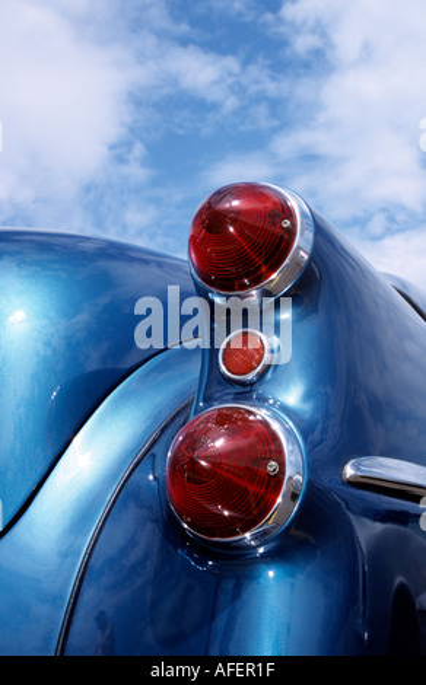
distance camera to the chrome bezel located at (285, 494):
67.6 cm
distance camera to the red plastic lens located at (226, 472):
67.6 cm
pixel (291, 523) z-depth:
67.6 cm
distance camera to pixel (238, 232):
71.8 cm
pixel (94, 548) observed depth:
75.2 cm
